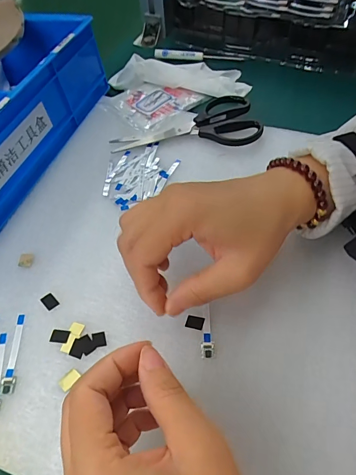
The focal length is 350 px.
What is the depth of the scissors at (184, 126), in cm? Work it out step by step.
Edge pixels: (112, 140), (263, 131)
True span across the view ≈ 17.2 cm
Span in pixels = √((263 - 112)² + (140 - 131)²) = 151 px
Depth = focal length · true span / span in pixels = 350 · 17.2 / 151 = 39.9 cm
